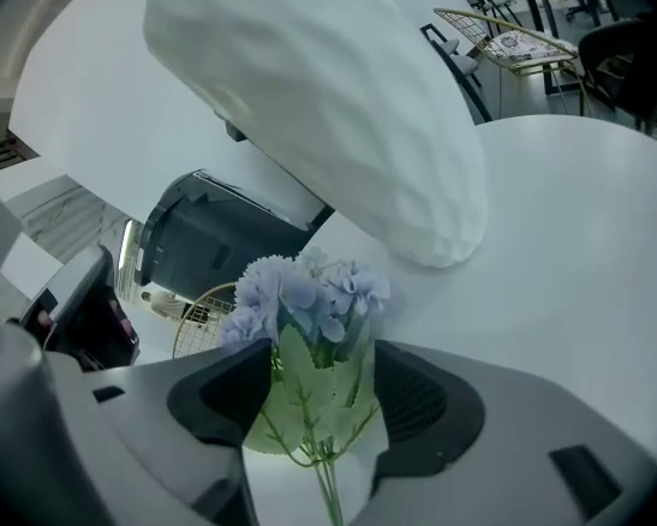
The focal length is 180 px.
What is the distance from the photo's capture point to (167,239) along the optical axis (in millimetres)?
567

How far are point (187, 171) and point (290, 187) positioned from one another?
2.535 ft

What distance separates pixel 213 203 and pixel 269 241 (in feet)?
1.00

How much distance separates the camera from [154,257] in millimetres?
577

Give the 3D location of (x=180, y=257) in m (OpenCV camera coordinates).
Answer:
(-0.614, -0.014, 0.626)

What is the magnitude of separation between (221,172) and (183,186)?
60.5cm

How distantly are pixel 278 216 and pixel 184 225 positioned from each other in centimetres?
50.1

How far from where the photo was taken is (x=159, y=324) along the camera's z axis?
77.3 cm

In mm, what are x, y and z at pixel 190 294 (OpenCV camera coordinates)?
(-667, 164, 746)

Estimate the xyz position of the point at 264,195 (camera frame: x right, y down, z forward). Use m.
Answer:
(-0.485, -0.517, 1.278)

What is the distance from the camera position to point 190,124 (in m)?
0.82

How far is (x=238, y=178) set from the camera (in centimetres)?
114.3

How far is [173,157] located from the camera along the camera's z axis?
2.932ft

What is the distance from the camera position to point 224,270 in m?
0.72

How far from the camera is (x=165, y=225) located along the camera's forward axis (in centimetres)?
54.1

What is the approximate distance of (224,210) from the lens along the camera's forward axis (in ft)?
2.29
